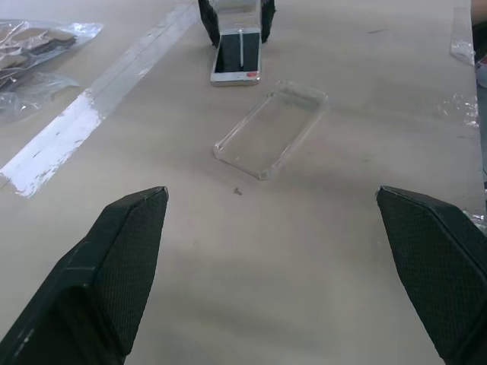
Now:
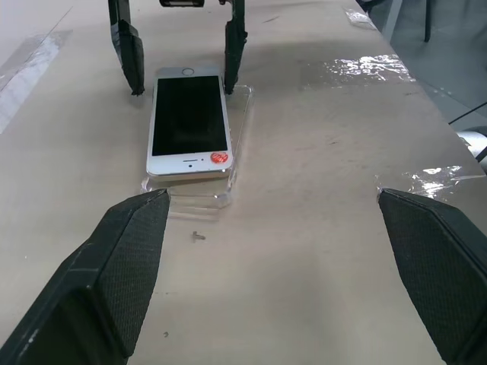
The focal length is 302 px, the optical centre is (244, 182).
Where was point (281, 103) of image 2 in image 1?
[346, 111]
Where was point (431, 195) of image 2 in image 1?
hidden
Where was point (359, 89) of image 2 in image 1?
[419, 119]
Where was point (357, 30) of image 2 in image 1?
[453, 62]
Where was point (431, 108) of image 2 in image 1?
[477, 156]
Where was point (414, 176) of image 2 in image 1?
hidden
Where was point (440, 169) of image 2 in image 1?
hidden
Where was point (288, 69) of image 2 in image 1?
[366, 84]
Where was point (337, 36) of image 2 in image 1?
[430, 64]
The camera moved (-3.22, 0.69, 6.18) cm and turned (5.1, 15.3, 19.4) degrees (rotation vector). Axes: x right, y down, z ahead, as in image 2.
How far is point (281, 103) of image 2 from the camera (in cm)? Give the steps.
Match in image 1: (346, 111)
Lens distortion: small
With the camera's turn undone = (346, 111) rotated by (-5.1, -15.3, -19.4) degrees = (239, 126)
Shift in x = 239 - 281 = -42 px
Pixels from centre = 239 - 244 = -5 px
Depth = (focal length * move right - pixels from centre * move ahead) / shift = (302 * (-3.22) - (-5) * 6.18) / (-42) = (-972.44 - (-30.9)) / (-42) = -941.54 / (-42) = 22.4 cm
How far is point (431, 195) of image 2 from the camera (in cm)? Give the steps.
Match in image 1: hidden, so can't triangulate
Depth by eye ≈ 17.1 cm
